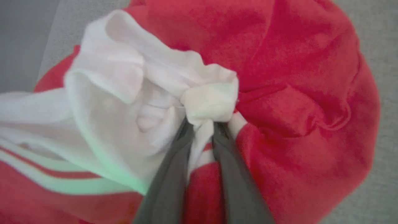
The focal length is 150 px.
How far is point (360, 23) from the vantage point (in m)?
0.094

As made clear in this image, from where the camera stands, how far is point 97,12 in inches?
5.84

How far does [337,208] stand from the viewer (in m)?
0.088

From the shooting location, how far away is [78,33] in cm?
15.2
